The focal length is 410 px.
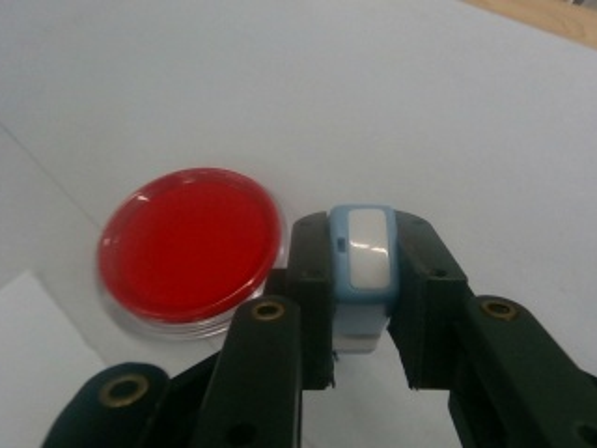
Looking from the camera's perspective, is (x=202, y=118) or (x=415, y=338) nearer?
(x=415, y=338)

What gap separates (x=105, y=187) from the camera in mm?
211

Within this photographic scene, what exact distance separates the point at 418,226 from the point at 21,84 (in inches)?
11.17

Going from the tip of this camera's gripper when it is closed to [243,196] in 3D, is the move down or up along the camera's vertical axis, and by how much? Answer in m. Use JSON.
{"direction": "up", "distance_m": 0.021}

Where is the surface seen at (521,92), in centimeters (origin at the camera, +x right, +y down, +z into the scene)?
(13.3, -7.9, 23.4)

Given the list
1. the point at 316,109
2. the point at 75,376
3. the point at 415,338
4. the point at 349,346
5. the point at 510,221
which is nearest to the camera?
the point at 415,338

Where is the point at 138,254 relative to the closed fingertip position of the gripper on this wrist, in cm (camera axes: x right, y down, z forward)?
(-8.0, 0.4, 5.6)

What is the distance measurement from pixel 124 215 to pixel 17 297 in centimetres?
5.5

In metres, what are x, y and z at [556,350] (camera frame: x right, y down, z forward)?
(0.039, 0.019, 0.059)

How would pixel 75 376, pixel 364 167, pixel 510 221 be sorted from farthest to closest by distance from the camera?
pixel 364 167
pixel 510 221
pixel 75 376

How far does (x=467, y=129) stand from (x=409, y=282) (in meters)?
0.168

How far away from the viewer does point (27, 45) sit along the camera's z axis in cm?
29.4

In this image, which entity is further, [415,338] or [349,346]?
[349,346]

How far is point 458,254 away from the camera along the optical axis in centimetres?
17.2

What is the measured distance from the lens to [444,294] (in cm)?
7.3

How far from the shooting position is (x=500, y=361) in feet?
0.185

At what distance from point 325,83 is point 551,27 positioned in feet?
0.668

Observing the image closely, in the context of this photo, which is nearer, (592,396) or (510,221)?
(592,396)

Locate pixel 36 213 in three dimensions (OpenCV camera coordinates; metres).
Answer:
(-0.127, -0.005, 0.203)

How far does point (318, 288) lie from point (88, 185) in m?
0.178

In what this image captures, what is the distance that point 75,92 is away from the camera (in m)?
0.260

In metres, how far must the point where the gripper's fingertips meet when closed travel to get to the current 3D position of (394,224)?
0.022

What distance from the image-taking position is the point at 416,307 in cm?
7.5

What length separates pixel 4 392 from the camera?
0.499 feet

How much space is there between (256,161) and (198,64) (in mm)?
102

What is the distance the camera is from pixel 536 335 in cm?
6.2

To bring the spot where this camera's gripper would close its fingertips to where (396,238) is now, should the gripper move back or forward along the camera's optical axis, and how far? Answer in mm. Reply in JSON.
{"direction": "back", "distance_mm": 21}
